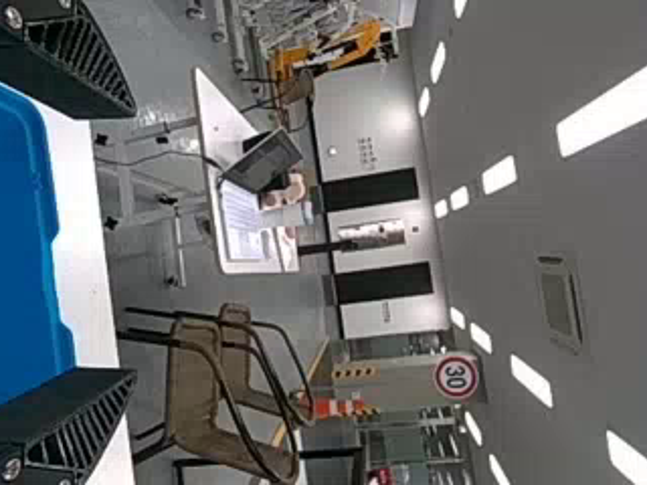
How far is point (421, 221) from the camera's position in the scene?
9012mm

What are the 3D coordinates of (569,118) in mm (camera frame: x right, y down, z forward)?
(1801, -917, 3316)

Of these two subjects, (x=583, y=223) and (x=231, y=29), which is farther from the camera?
(x=231, y=29)

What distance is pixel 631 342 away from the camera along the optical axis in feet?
10.276

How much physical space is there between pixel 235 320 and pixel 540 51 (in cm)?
358.7

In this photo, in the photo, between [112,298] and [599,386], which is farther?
[599,386]

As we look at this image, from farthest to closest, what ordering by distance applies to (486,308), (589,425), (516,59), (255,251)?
(486,308) → (516,59) → (589,425) → (255,251)

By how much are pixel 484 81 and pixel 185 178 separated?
4136mm

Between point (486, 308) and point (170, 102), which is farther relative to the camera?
point (486, 308)

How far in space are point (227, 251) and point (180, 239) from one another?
4.123 ft

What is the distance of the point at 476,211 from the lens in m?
6.642

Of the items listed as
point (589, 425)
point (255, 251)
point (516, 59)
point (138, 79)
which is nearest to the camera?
point (255, 251)

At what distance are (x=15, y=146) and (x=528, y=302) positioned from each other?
5.368m

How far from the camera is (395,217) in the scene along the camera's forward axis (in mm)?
8979

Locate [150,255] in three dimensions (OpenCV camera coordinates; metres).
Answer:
(-0.885, 0.067, 2.194)

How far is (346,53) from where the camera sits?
20.805 feet

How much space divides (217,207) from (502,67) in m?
4.588

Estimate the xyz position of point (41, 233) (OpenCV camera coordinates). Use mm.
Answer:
(-246, -8, 367)

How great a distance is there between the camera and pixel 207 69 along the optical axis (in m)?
3.558

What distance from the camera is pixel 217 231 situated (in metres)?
1.183

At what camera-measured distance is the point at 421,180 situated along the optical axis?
8.787 metres

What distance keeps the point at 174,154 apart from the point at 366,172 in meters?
6.403

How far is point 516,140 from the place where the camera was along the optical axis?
472.3 centimetres
